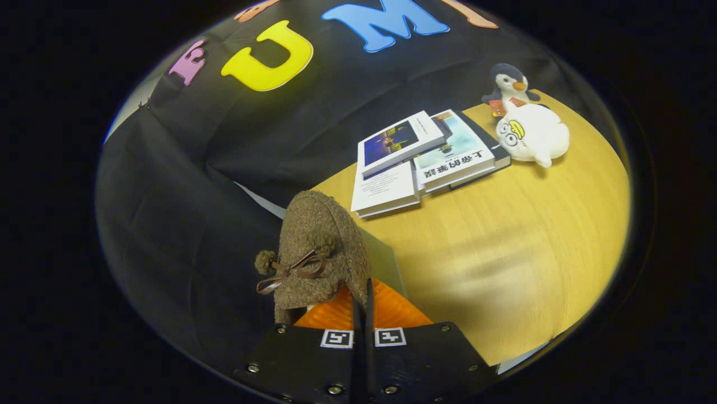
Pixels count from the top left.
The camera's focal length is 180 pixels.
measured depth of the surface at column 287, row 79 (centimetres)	42.7
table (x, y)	column 504, row 253
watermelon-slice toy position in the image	Not in the image.
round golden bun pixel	Not found.
